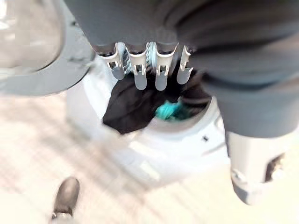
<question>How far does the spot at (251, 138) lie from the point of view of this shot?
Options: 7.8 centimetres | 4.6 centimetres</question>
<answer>7.8 centimetres</answer>
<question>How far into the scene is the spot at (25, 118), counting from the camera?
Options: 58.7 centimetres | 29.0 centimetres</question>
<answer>58.7 centimetres</answer>
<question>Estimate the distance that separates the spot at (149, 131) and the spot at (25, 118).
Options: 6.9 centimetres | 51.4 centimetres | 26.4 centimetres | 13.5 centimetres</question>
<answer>51.4 centimetres</answer>
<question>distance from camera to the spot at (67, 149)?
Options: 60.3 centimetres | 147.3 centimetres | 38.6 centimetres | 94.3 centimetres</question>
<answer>60.3 centimetres</answer>
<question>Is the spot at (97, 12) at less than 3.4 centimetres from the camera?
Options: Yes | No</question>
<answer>No</answer>
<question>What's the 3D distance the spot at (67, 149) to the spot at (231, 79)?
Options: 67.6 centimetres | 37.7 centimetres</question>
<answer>67.6 centimetres</answer>
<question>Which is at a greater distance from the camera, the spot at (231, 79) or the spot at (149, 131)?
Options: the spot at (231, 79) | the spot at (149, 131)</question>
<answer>the spot at (149, 131)</answer>
